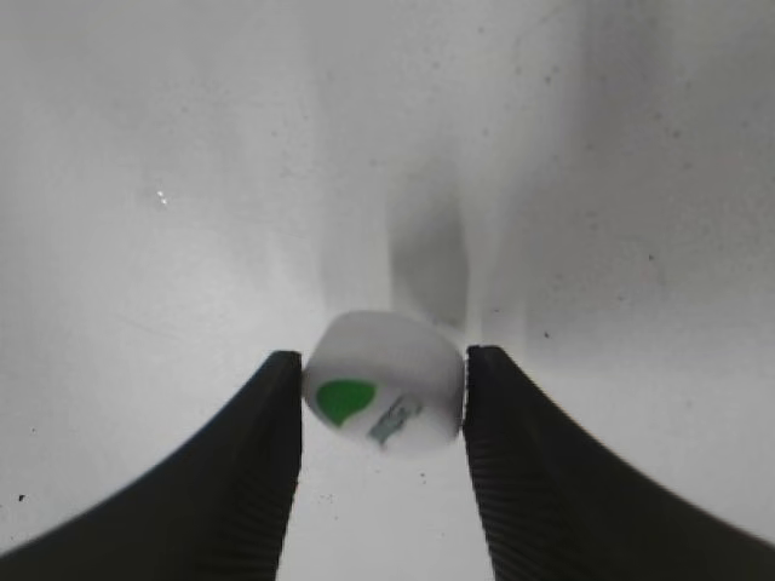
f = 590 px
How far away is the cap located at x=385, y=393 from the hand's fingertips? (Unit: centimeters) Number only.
1.6
